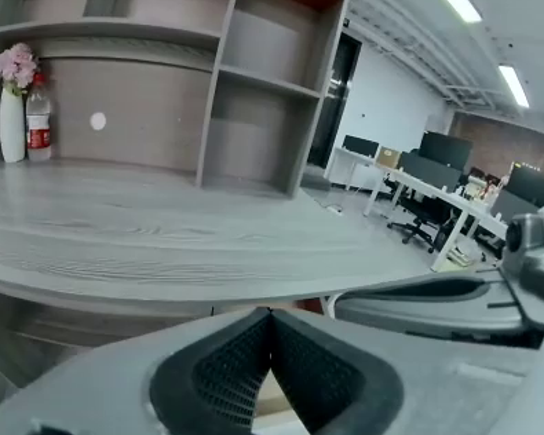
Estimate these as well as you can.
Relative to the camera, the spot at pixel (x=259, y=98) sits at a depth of 52.3 centimeters.
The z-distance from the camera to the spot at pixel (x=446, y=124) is 400.1 centimeters.
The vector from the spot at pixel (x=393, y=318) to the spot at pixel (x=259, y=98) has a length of 58.4 centimeters.
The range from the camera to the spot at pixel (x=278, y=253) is 31.6 centimeters.
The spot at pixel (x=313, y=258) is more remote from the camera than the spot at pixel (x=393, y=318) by 23.4 centimeters.
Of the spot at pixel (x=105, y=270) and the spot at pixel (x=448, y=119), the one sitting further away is the spot at pixel (x=448, y=119).
